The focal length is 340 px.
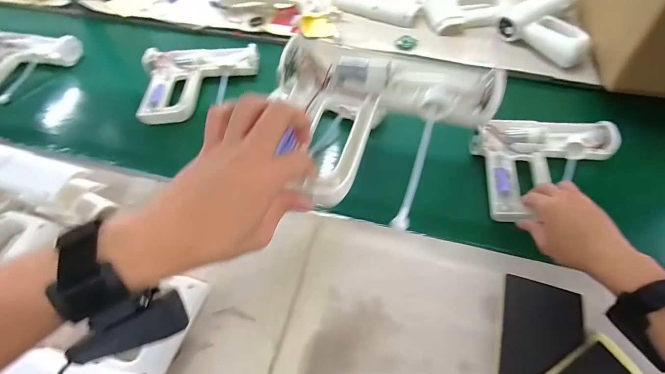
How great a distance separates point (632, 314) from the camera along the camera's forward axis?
13.40 inches

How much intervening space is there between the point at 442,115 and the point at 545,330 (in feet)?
0.958

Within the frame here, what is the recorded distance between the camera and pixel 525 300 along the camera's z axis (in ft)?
1.424

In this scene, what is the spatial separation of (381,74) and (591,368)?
391 mm

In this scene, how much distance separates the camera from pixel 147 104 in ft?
2.094

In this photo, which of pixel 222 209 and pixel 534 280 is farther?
pixel 534 280

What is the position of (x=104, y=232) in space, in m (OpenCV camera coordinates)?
(-0.143, 0.028, 0.216)

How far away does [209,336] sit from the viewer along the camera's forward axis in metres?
0.431

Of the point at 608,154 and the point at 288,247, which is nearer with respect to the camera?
the point at 288,247

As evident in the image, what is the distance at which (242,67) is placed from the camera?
2.307 feet

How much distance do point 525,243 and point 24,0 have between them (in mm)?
1288

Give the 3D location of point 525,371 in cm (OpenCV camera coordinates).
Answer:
(21.8, 20.8, 38.9)

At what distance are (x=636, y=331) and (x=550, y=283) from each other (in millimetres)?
101

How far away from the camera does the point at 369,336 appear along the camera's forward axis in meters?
0.418

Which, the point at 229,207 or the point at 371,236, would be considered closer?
the point at 229,207

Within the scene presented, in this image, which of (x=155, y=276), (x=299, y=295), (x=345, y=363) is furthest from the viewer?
(x=299, y=295)

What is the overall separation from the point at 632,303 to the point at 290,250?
0.380 meters

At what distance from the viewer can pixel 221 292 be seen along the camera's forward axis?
0.455m

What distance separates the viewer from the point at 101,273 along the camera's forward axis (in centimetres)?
19.9

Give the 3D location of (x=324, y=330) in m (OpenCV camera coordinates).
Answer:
(-0.009, 0.178, 0.427)

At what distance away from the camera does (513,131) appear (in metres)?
0.566

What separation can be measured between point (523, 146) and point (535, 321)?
27.8 centimetres

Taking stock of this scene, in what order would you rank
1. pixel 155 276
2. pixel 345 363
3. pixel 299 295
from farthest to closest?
pixel 299 295
pixel 345 363
pixel 155 276
